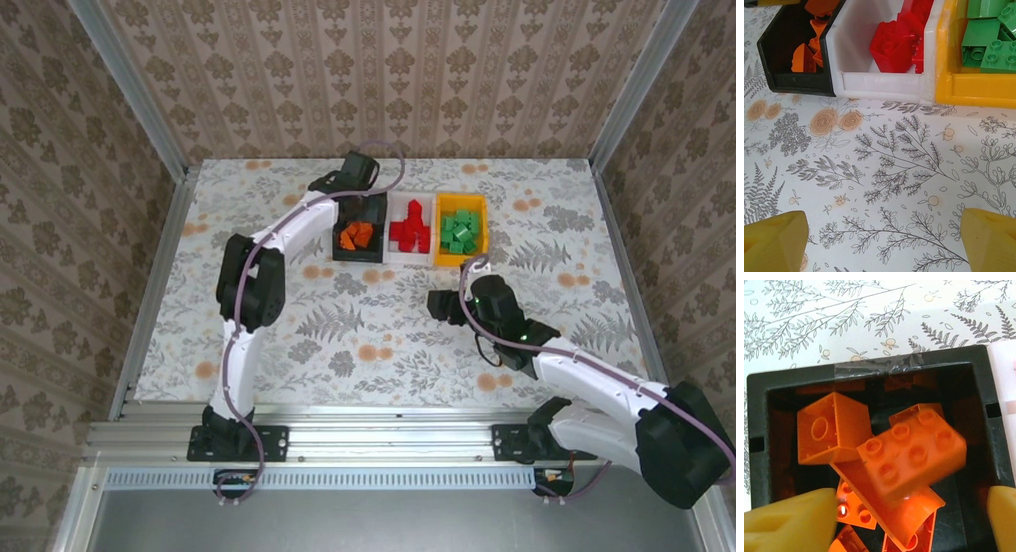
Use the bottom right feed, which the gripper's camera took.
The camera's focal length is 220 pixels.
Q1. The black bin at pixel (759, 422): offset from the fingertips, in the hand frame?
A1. left: 7.2 centimeters, then up: 2.5 centimeters, then forward: 2.1 centimeters

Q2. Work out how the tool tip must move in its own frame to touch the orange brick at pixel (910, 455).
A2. left: 0.1 centimeters, then up: 0.5 centimeters, then forward: 2.3 centimeters

